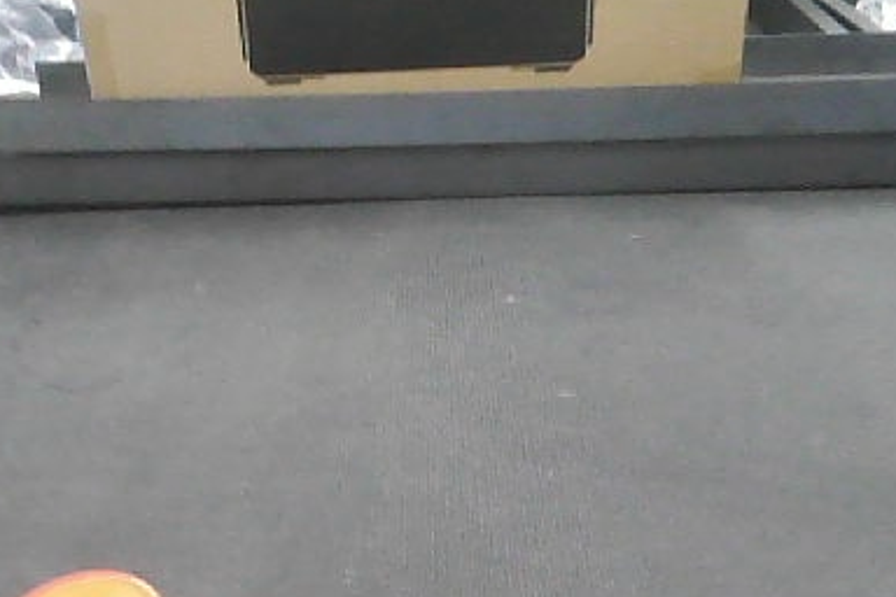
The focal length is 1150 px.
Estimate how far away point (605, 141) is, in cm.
81.3
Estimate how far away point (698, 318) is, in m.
0.67
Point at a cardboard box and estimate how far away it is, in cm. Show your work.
Pixel: (190, 15)
Opposite edges: (80, 16), (743, 16)
Size in pixels = 743 - 80 = 663 px
Actual size ≈ 46.2 cm
Distance from the camera = focal length · actual size / size in pixels = 1150 · 46.2 / 663 = 80.1 cm
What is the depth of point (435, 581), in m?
0.48
